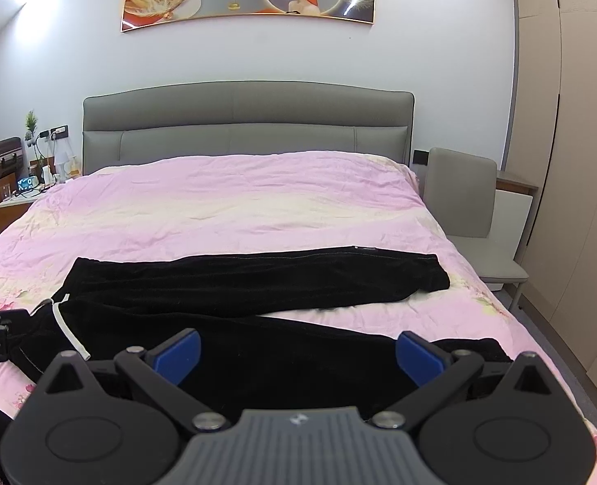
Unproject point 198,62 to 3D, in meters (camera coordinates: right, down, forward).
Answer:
(-0.545, -1.004, 1.423)

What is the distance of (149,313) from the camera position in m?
0.53

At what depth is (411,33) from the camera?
4.517 ft

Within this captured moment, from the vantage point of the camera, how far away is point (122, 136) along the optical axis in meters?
1.41

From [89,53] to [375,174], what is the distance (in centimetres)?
185.9

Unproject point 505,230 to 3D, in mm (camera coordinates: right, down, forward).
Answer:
(1213, -89, 1504)

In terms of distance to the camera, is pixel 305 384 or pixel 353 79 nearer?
pixel 305 384

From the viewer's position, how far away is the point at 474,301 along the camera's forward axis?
2.084 ft

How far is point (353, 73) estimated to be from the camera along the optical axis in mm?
1484

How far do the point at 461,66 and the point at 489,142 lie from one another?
52.8 centimetres

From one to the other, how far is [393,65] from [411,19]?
1.143 ft

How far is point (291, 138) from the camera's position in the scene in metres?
1.44

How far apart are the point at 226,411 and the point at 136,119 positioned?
1.58m

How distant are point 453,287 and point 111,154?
1696 mm

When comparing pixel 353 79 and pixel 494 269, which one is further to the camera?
pixel 353 79

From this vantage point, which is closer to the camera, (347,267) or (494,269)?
(347,267)

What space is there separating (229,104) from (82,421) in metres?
1.59

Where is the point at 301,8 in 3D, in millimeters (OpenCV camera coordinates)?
(18, -1277, 1312)

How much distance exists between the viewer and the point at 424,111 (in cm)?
156.8

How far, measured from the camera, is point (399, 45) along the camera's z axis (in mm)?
1413

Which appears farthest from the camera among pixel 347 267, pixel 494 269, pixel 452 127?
pixel 452 127

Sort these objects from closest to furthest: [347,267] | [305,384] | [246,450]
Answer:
[246,450], [305,384], [347,267]

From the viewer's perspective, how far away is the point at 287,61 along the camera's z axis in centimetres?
145.0
